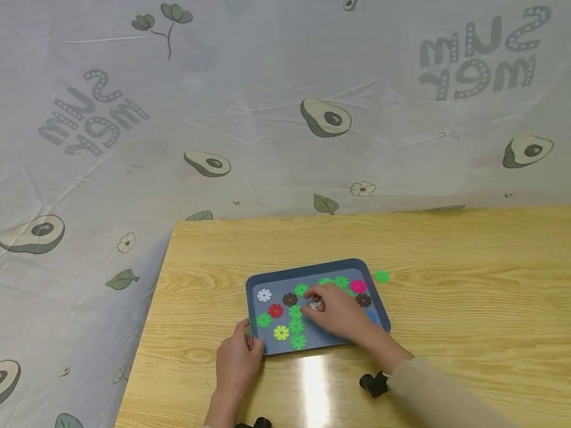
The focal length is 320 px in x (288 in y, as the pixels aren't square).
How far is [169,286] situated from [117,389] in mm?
307

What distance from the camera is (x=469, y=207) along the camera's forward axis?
788mm

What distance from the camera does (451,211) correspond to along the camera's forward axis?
79.2 cm

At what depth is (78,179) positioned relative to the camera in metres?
0.558

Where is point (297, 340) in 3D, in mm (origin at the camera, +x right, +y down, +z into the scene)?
(22, 280, 648)

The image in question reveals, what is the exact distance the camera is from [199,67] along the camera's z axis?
0.507 m

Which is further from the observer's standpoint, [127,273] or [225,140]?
[127,273]

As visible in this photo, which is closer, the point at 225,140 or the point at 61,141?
the point at 61,141

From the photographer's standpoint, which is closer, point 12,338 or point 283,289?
point 12,338

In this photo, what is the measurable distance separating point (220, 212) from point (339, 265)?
0.344m

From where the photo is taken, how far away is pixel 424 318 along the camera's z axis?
652 mm

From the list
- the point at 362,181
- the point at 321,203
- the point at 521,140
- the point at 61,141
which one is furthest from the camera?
the point at 321,203

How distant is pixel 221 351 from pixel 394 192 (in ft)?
1.696

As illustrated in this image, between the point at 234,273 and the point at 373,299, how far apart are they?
0.315m

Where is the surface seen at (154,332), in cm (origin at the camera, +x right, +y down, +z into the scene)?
(-29.0, 29.1, 69.5)

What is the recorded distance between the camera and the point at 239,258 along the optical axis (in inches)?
31.06

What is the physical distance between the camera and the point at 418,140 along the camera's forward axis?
24.34 inches

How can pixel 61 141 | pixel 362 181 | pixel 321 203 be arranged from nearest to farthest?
pixel 61 141 < pixel 362 181 < pixel 321 203

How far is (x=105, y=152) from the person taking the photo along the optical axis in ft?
1.861

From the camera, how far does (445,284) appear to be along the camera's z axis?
2.273ft

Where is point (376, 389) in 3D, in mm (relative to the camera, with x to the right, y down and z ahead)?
(136, 295, 506)

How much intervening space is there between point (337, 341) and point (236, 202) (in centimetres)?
41.9

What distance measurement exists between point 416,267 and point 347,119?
38.2 cm
